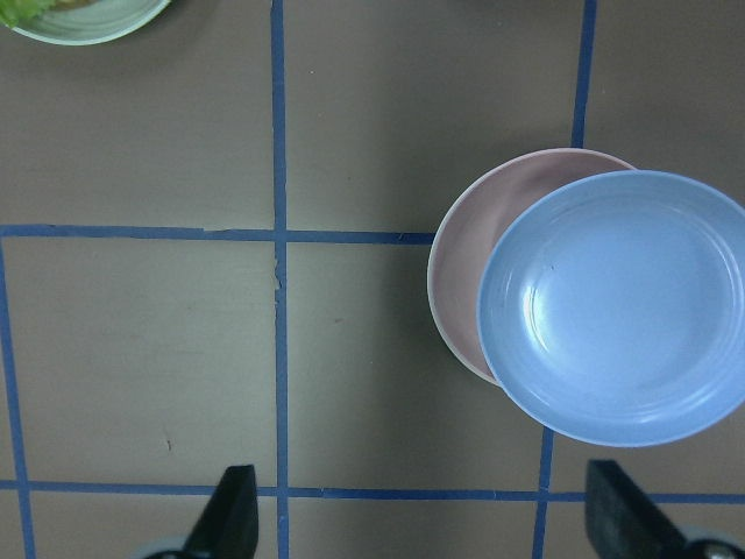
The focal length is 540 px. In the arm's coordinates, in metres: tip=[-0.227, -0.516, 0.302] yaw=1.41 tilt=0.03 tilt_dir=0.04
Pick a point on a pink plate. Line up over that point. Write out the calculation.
Pink plate: pixel (484, 210)
Where the gripper would land: (390, 299)
Offset right in the picture ~ 0.077 m
Offset up in the picture ~ 0.074 m
Picture right, in the arm's axes = (cos(yaw), sin(yaw)) = (cos(1.41), sin(1.41)) = (0.160, 0.987)
Picture up, in the arm's axes = (-sin(yaw), cos(yaw)) = (-0.987, 0.160)
Move = offset right * picture right + offset up * picture up = 0.077 * (0.160, 0.987) + 0.074 * (-0.987, 0.160) = (-0.061, 0.088) m
New position = tip + move = (-0.227, -0.516) + (-0.061, 0.088) = (-0.288, -0.428) m
Distance to move = sqrt((-0.061)**2 + 0.088**2) = 0.107 m
Lined up before moving (within 0.02 m)? 0.107 >= 0.02, so no
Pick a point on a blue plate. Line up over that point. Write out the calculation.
Blue plate: pixel (611, 325)
Where the gripper would land: (390, 299)
Offset right in the picture ~ 0.171 m
Offset up in the picture ~ -0.017 m
Picture right, in the arm's axes = (cos(yaw), sin(yaw)) = (cos(1.41), sin(1.41)) = (0.160, 0.987)
Picture up, in the arm's axes = (-sin(yaw), cos(yaw)) = (-0.987, 0.160)
Move = offset right * picture right + offset up * picture up = 0.171 * (0.160, 0.987) + (-0.017) * (-0.987, 0.160) = (0.044, 0.166) m
New position = tip + move = (-0.227, -0.516) + (0.044, 0.166) = (-0.183, -0.350) m
Distance to move = sqrt(0.044**2 + 0.166**2) = 0.172 m
Lined up before moving (within 0.02 m)? 0.172 >= 0.02, so no
